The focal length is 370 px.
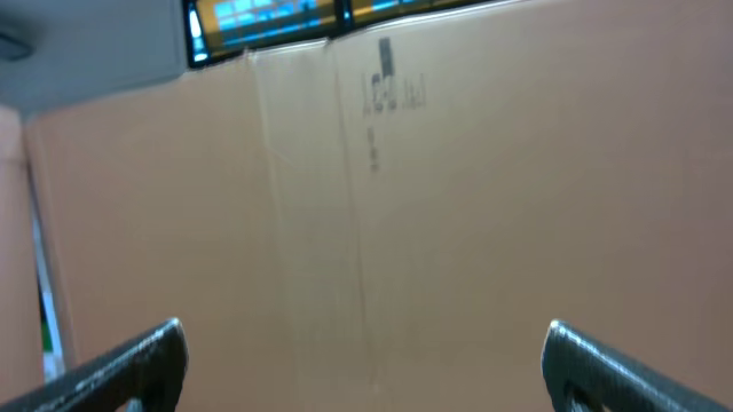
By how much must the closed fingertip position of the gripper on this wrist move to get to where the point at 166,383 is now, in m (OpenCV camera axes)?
(-0.046, 0.007, -0.009)

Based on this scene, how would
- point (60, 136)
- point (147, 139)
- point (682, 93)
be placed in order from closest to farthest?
1. point (682, 93)
2. point (147, 139)
3. point (60, 136)

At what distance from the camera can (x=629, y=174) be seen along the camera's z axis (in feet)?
1.84

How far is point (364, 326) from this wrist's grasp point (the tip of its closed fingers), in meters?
0.61

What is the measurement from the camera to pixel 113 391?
69 millimetres

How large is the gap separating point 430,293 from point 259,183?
37.4 cm

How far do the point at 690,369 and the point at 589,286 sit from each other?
0.18 m

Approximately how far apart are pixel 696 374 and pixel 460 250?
387mm

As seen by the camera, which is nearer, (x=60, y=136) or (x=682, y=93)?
(x=682, y=93)

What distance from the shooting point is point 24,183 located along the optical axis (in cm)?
88.0

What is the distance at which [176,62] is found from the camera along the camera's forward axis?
258.6cm

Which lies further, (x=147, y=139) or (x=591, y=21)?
(x=147, y=139)

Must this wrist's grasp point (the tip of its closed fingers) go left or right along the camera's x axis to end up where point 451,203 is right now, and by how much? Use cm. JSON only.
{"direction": "right", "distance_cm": 15.0}

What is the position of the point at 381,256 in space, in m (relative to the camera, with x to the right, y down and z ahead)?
(0.033, 0.093, 0.661)

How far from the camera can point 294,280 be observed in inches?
27.62

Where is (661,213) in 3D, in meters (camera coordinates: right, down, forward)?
(0.450, 0.013, 0.555)

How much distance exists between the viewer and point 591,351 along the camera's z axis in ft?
0.25

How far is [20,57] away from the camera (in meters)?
2.98

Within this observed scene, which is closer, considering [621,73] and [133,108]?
[621,73]

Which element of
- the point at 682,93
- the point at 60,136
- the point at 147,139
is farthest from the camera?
the point at 60,136

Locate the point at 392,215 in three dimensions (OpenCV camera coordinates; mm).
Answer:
(51, 20, 653)

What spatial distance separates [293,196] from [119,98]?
0.44 m

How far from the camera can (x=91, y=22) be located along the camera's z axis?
279.7cm

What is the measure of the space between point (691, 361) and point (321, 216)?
2.041ft

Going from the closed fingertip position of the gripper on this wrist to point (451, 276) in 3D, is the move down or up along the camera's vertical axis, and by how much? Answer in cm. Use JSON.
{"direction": "down", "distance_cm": 8.8}

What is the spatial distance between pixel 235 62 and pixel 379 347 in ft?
1.97

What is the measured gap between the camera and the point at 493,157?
0.61 meters
